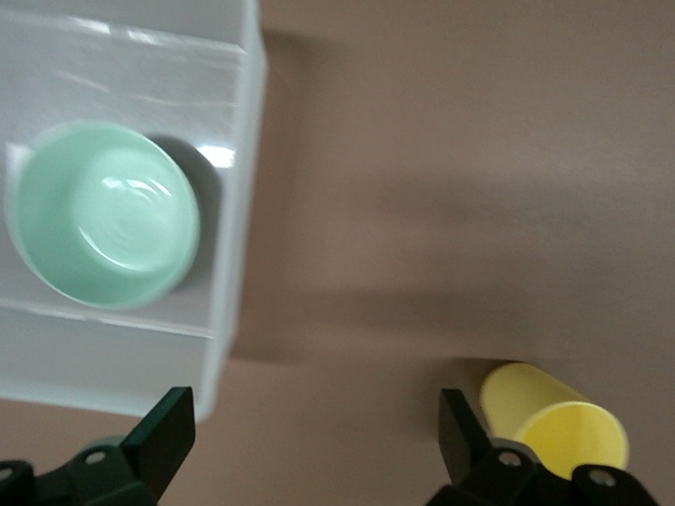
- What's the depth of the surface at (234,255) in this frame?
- 30.6 cm
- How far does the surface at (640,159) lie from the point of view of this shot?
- 31.0 cm
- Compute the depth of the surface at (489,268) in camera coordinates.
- 32.4 cm
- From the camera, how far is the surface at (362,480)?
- 35.6 cm
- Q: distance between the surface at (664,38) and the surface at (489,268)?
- 20.4 cm
